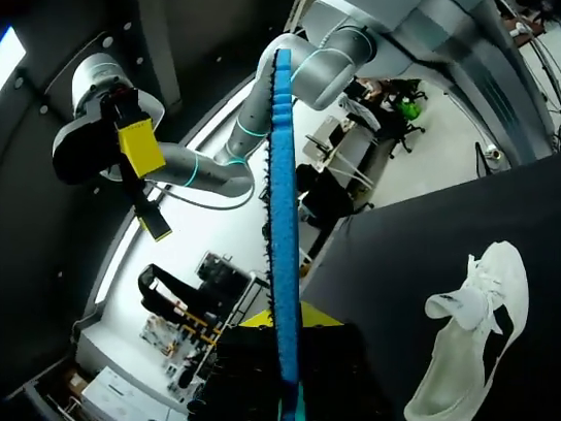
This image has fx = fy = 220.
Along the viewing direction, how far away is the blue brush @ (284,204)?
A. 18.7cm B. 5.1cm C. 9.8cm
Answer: B.
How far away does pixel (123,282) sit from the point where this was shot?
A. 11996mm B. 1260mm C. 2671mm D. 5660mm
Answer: C.
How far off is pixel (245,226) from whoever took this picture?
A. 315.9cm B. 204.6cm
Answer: A.
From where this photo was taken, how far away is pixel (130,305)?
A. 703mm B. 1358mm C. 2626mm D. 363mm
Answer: C.
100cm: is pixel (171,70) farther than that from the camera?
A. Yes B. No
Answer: A.
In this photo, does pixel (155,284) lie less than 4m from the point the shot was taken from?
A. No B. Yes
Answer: B.
